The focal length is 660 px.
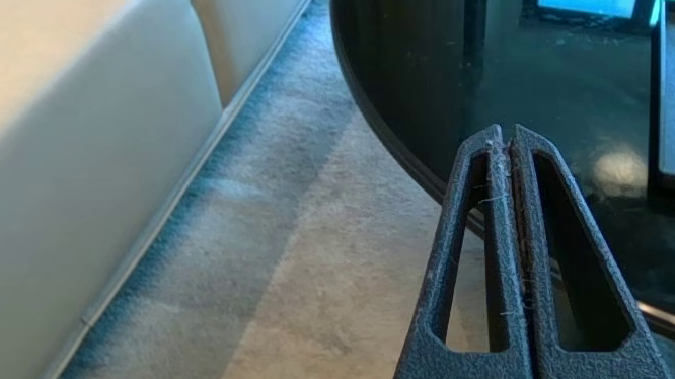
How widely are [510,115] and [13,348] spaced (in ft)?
1.770

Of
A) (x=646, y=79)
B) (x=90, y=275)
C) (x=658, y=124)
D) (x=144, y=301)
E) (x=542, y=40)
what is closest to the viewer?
(x=658, y=124)

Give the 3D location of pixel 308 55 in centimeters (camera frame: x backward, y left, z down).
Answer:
(-137.0, 5.4, -27.0)

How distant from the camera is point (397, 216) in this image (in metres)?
1.059

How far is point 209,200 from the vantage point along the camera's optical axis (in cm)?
114.0

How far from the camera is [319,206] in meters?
1.095

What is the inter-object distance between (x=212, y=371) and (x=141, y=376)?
0.093 metres

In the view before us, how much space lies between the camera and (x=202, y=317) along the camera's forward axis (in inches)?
38.71

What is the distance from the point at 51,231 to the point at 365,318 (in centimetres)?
41.4

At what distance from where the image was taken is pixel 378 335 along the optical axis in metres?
0.918

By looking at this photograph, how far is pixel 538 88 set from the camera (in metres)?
0.556

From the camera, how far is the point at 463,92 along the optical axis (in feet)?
1.848

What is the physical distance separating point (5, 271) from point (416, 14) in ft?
1.509

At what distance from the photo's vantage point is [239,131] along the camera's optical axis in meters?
1.242

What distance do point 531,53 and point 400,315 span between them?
466 mm

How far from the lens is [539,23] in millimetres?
622

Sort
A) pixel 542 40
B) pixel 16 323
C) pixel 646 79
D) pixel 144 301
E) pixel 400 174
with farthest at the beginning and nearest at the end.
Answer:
pixel 400 174, pixel 144 301, pixel 16 323, pixel 542 40, pixel 646 79

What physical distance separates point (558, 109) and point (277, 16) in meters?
0.707

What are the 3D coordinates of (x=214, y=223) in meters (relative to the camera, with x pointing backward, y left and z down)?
(-1.103, 0.191, 0.056)

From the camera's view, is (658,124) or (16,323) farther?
(16,323)

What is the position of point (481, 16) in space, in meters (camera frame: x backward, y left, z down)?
(-0.639, -0.142, -0.170)

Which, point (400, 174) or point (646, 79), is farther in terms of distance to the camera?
point (400, 174)

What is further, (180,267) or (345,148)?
(345,148)
